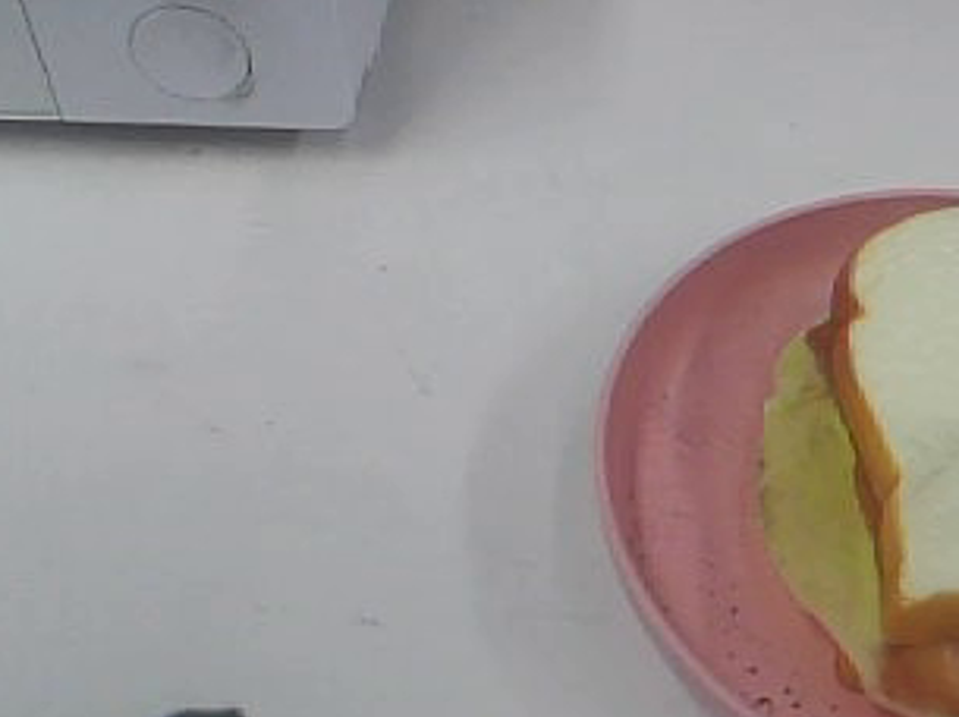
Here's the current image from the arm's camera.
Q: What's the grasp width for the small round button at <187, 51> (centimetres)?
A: 3.5 cm
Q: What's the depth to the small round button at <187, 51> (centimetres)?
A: 48.8 cm
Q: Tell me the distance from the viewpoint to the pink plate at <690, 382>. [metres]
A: 0.455 m
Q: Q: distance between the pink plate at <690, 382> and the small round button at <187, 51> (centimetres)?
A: 19.0 cm
